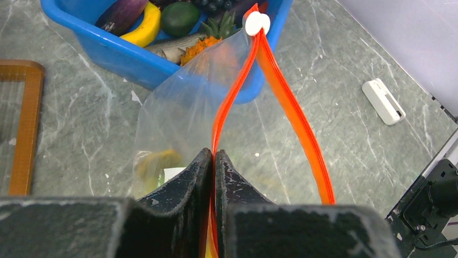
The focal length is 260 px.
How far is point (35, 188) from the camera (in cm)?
34.9
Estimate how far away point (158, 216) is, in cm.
4.2
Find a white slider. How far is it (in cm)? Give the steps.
Position in the image: (257, 24)
Edges: (244, 25), (269, 21)
Span in the image = sqrt((269 - 244)^2 + (25 - 21)^2) = 25 px
Actual span ≈ 1.7 cm
Depth = focal length * actual span / span in the image = 260 * 1.7 / 25 = 17.7 cm
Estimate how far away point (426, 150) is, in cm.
56.0
